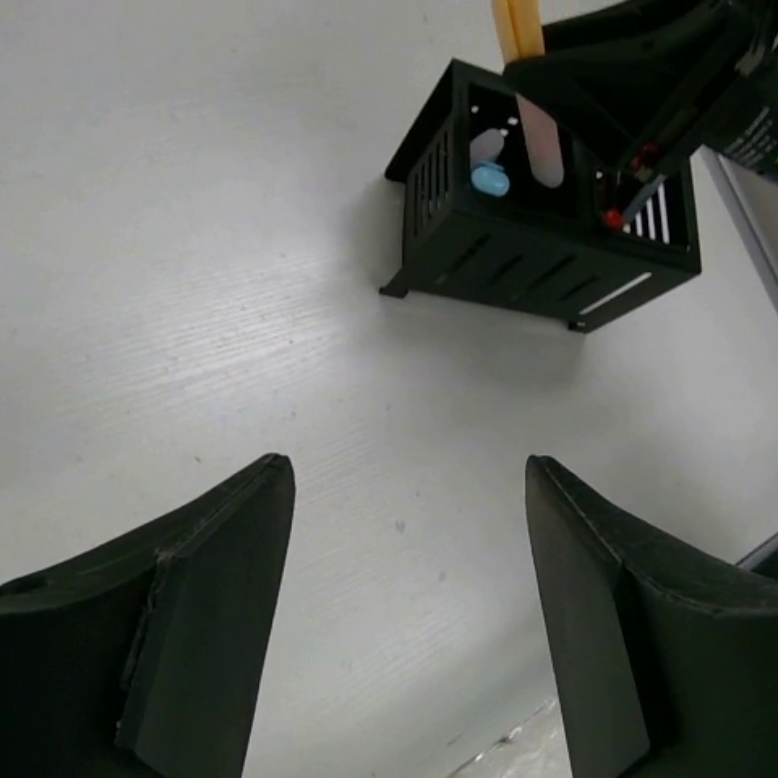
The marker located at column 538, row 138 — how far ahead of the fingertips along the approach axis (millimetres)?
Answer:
264 millimetres in the pointing direction.
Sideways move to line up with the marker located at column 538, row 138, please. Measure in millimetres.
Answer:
68 millimetres right to line up with the marker located at column 538, row 138.
